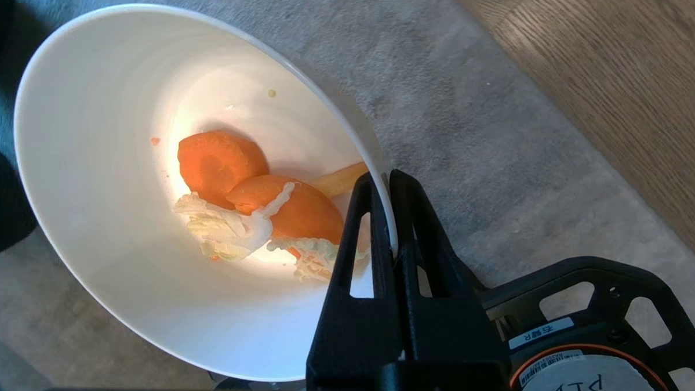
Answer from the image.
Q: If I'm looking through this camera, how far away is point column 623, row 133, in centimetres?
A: 62.2 centimetres
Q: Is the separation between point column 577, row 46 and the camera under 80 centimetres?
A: Yes
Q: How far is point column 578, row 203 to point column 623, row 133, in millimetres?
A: 140 millimetres
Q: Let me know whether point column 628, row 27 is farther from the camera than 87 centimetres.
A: No
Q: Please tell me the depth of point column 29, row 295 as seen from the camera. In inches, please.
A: 40.0 inches
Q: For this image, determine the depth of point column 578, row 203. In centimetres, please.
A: 66.9 centimetres
